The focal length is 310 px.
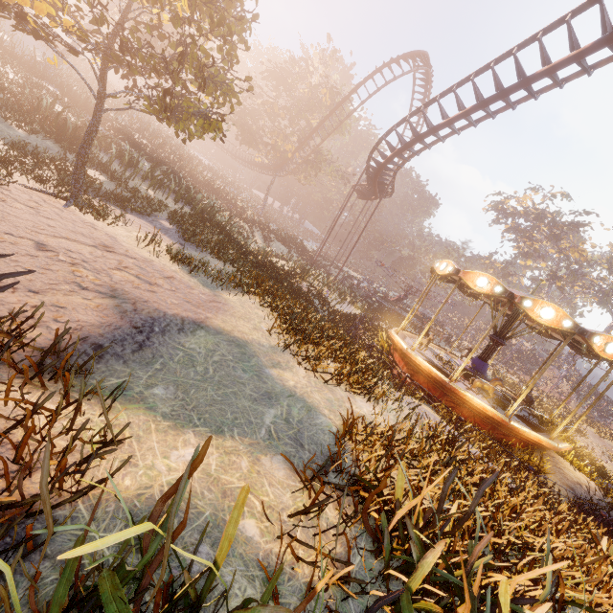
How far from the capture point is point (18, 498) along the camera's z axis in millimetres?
1963

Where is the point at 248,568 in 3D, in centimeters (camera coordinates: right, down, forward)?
(-43, 194, 227)

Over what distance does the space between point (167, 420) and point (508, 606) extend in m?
3.36

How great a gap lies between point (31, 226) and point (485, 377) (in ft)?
49.6

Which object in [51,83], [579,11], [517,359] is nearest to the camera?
[579,11]

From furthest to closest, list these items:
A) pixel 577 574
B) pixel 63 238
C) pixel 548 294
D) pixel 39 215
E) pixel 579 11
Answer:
pixel 548 294 → pixel 579 11 → pixel 39 215 → pixel 63 238 → pixel 577 574

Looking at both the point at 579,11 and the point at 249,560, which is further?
the point at 579,11

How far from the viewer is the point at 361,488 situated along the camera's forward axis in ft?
11.0

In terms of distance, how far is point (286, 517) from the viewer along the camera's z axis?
2811mm

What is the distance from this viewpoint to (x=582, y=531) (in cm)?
728

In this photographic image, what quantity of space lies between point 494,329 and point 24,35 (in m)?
40.9

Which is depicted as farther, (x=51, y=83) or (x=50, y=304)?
(x=51, y=83)

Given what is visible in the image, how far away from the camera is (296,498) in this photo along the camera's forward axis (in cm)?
306

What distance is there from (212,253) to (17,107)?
8888mm

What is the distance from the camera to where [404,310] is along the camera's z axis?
1247 inches

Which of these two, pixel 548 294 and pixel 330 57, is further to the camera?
pixel 548 294

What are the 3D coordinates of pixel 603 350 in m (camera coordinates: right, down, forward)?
(8.92, 1.31, 9.20)

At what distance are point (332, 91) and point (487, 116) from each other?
2576 cm

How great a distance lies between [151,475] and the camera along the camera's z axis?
253cm

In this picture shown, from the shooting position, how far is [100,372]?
3252 mm

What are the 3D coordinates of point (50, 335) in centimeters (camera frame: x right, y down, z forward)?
(-281, 32, 336)

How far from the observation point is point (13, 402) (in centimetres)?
250

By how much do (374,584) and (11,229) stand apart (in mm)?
6977
